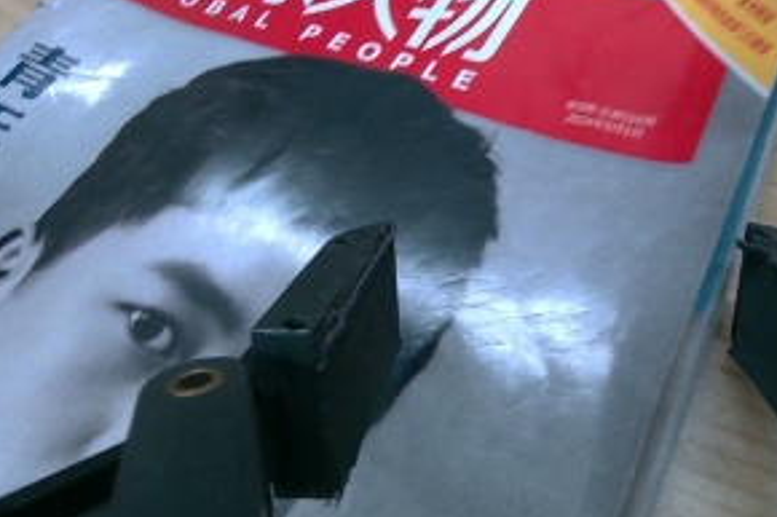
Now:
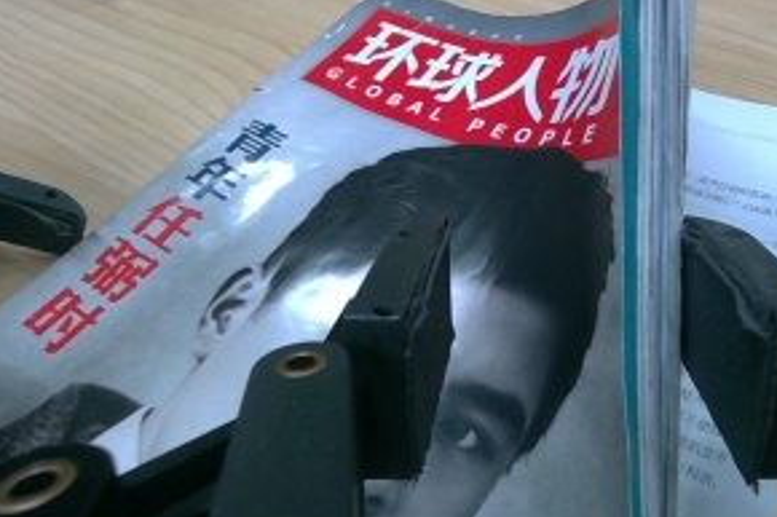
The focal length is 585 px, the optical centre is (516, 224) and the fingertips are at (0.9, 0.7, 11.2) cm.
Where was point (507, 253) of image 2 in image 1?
[344, 190]
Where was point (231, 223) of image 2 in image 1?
[3, 176]
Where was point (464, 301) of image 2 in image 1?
[282, 251]
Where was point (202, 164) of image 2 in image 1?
out of view
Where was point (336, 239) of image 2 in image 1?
[128, 183]
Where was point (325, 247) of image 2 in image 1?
[114, 194]
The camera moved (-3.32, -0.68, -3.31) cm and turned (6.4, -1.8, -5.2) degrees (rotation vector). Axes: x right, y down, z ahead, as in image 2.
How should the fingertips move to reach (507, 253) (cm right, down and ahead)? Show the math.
In image 1: (344, 190)
Lens distortion: small
Without the rotation = (344, 190) rotated by (-6.4, 1.8, 5.2) degrees = (365, 241)
Shift in x = 365 - 507 = -142 px
Pixels from centre = 365 - 516 = -151 px
Depth = (focal length · move right - pixels from centre · move ahead) / shift = (585 · (-3.32) - (-151) · (-3.31)) / (-142) = (-1942.2 - 499.81) / (-142) = -2442.01 / (-142) = 17.2 cm
Right of the camera = (x - centre x) · depth / focal length = (507 - 516) · 17.2 / 585 = -0.3 cm
Down from the camera = (y - centre y) · depth / focal length = (253 - 224) · 17.2 / 585 = 0.9 cm
From the fingertips = (right, down, depth) - fingertips = (-0.3, 0.9, 17.2) - (0.9, 0.7, 11.2) = (-1.2, 0.2, 6.0) cm
Between the fingers? no
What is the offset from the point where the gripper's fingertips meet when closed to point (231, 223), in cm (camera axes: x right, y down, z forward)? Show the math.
In image 1: (3, 176)
Lens distortion: small
Without the rotation = (3, 176) rotated by (-6.4, 1.8, 5.2) degrees = (41, 198)
Shift in x = 41 - 231 = -190 px
Pixels from centre = 41 - 516 = -475 px
Depth = (focal length · move right - pixels from centre · move ahead) / shift = (585 · (-3.32) - (-475) · (-3.31)) / (-190) = (-1942.2 - 1572.25) / (-190) = -3514.45 / (-190) = 18.5 cm
Right of the camera = (x - centre x) · depth / focal length = (231 - 516) · 18.5 / 585 = -9.0 cm
Down from the camera = (y - centre y) · depth / focal length = (223 - 224) · 18.5 / 585 = 0.0 cm
From the fingertips = (right, down, depth) - fingertips = (-9.0, 0.0, 18.5) - (0.9, 0.7, 11.2) = (-9.9, -0.7, 7.3) cm
Between the fingers? no
